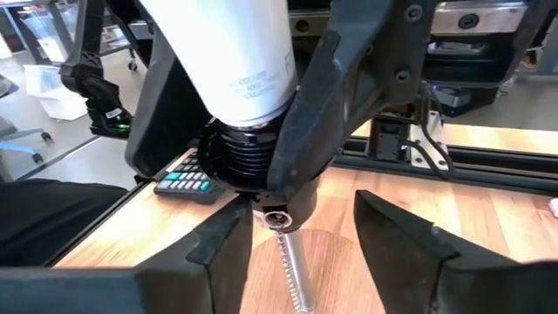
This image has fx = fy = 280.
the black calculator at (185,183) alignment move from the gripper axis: Left: 14.2 centimetres / down: 12.0 centimetres
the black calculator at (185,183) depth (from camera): 39.4 centimetres
